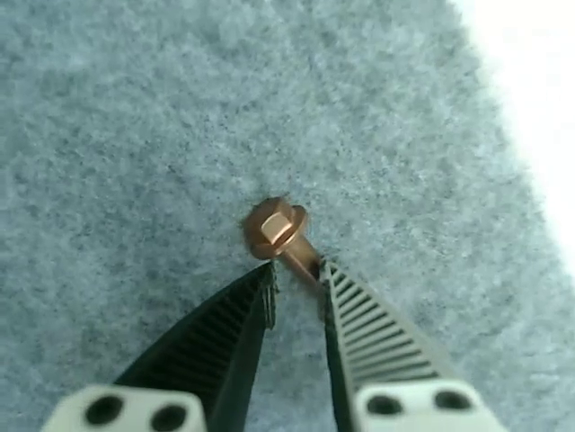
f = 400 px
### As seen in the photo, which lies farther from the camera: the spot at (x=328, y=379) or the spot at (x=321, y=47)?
The spot at (x=328, y=379).

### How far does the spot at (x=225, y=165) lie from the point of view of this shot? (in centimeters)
12.0 cm.

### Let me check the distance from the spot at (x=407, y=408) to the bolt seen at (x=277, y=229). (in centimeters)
6.2 cm.

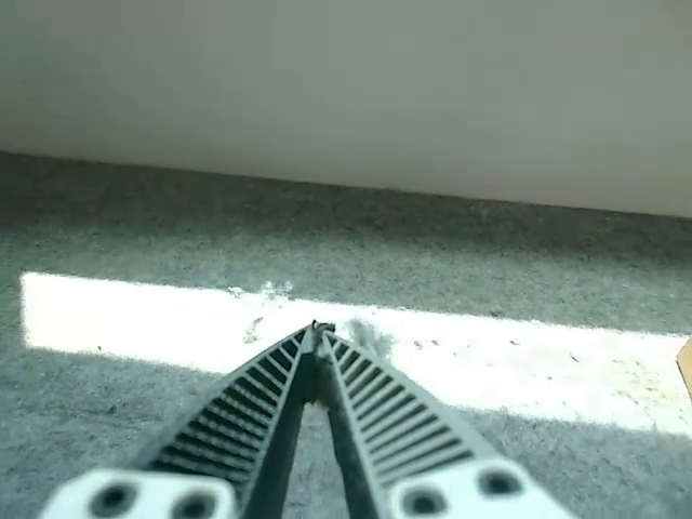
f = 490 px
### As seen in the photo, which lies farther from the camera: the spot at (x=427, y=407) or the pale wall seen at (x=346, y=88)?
The pale wall seen at (x=346, y=88).

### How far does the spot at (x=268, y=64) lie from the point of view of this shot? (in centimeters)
44.9 cm.

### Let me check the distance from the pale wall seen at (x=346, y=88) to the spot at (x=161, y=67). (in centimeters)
17.4 cm.

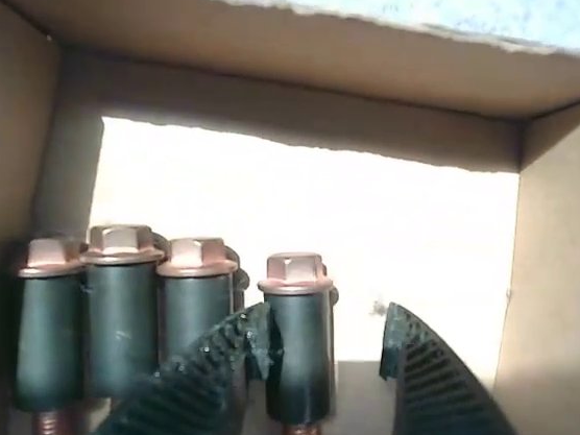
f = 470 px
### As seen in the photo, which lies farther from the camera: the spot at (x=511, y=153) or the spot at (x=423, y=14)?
The spot at (x=511, y=153).

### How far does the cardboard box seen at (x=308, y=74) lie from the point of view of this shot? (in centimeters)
13.0 cm.

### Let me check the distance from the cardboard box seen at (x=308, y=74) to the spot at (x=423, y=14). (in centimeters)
4.1 cm.

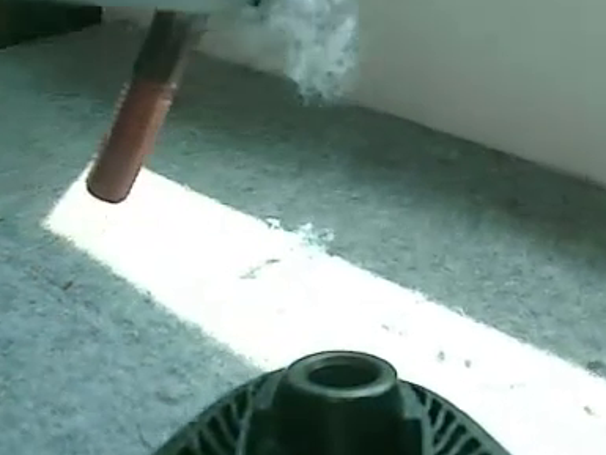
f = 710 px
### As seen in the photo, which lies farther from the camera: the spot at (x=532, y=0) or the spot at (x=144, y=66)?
The spot at (x=532, y=0).

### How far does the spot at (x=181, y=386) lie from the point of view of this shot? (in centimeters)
32.8 cm.

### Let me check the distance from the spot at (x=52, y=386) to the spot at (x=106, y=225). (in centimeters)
13.3 cm.

